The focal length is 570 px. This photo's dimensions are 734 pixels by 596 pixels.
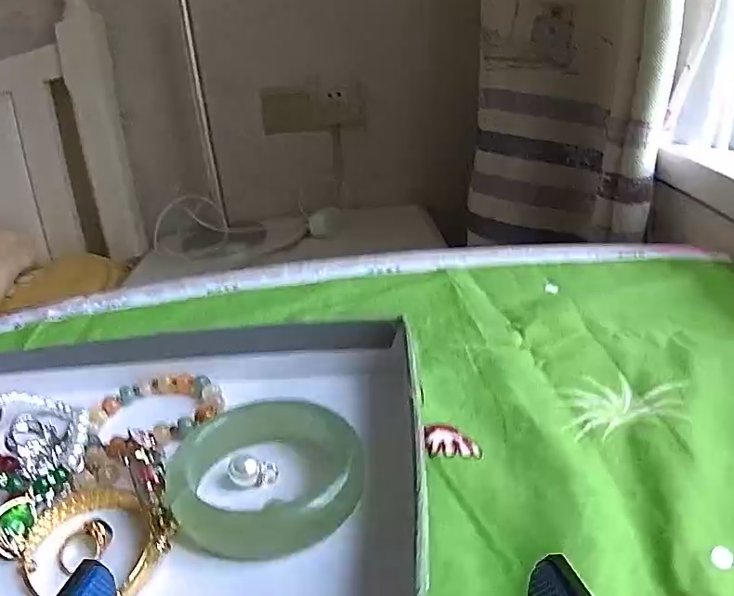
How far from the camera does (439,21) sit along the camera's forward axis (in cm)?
94.9

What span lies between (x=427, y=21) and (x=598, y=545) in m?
0.970

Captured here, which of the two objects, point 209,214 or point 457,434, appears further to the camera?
point 209,214

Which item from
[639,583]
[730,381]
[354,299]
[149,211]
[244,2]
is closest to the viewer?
[639,583]

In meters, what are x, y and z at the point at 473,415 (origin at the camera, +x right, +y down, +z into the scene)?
(0.049, 0.052, 0.253)

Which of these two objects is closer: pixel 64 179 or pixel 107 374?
pixel 107 374

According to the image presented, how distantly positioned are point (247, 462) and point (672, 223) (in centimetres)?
49.8

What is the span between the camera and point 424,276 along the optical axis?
0.400 meters

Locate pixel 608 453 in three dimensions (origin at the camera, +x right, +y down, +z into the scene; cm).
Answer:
(10.3, 6.2, 22.2)

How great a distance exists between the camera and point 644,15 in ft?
1.430

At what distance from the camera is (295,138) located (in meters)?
1.022

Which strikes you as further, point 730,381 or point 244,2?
point 244,2

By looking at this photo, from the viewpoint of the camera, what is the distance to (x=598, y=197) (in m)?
0.566

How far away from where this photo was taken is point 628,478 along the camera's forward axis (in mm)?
206

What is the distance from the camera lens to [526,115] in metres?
0.719

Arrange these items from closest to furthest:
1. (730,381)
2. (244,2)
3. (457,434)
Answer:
(457,434) → (730,381) → (244,2)

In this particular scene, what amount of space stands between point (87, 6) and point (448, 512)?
3.374ft

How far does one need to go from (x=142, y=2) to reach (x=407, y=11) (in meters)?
0.467

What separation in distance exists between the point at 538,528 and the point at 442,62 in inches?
37.36

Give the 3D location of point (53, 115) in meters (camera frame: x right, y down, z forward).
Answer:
(-0.566, -0.370, 0.922)

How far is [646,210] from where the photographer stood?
52.8 centimetres

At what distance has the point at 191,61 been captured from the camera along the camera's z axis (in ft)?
2.831

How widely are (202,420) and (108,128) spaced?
0.872 meters
